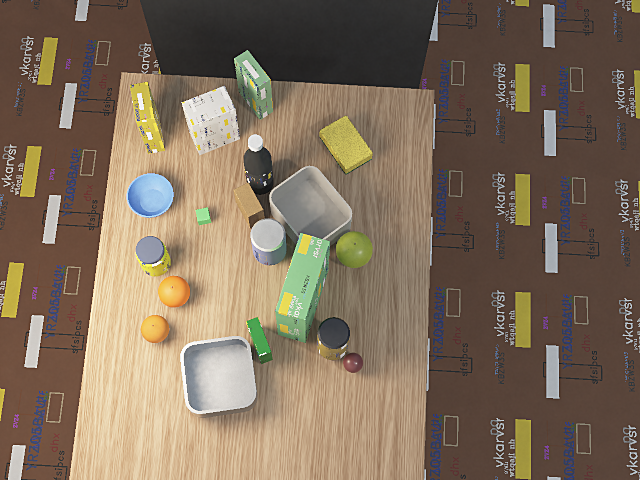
In this picture, how far from the camera is the bottle located at <258, 166>? Answer: 222 centimeters
What's the camera's distance to pixel <94, 117>? Answer: 318 centimeters
depth from camera for pixel <323, 74> Answer: 301 centimeters
How far into the scene is the box located at <259, 340>, counting from the camera? Answer: 218 centimeters
How far is it from the bin located at <310, 206> over to the bottle located at <258, 166>? Answer: 19 centimeters
Which is further into the scene, the bin located at <310, 206> or pixel <464, 142>? Answer: pixel <464, 142>
How far off is the can located at <333, 338> from the box located at <259, 340>? Answer: 16 centimeters
